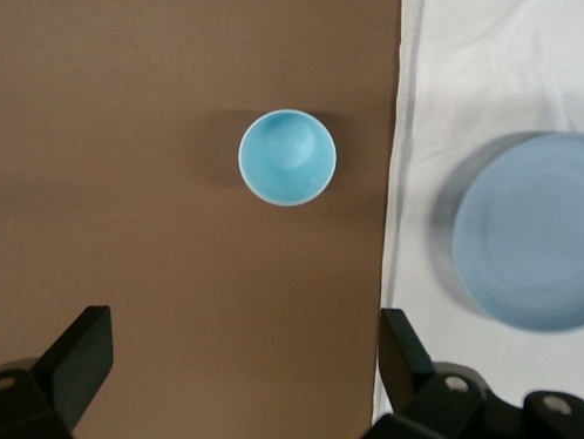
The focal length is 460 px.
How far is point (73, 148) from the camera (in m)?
0.44
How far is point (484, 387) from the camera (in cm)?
10.7
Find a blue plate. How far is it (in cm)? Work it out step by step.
Position in the image: (549, 234)
Edges: (548, 135), (548, 330)
Span in pixels = 330 − 135 = 195 px
True span ≈ 19.3 cm
Distance = focal length × true span ÷ span in pixels = 460 × 19.3 ÷ 195 = 45.5 cm
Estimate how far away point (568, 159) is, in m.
0.43
